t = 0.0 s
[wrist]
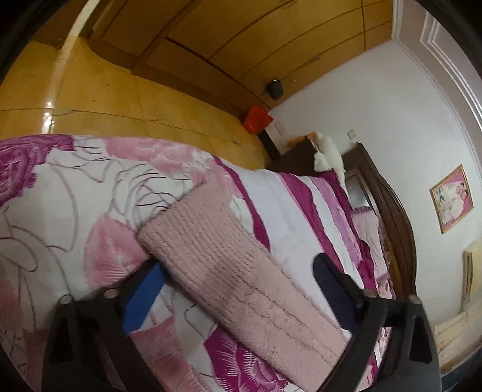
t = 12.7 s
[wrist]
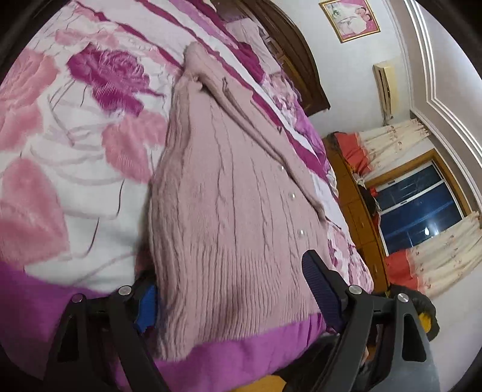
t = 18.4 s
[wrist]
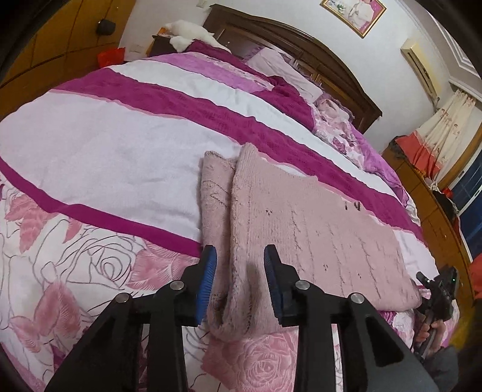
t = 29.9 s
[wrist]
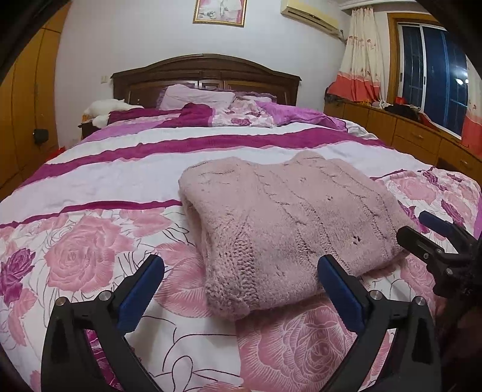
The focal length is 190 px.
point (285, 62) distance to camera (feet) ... 6
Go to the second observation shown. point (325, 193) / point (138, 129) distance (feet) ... 2
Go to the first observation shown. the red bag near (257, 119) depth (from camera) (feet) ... 6
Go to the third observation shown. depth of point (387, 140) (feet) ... 6
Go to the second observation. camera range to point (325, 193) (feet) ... 2
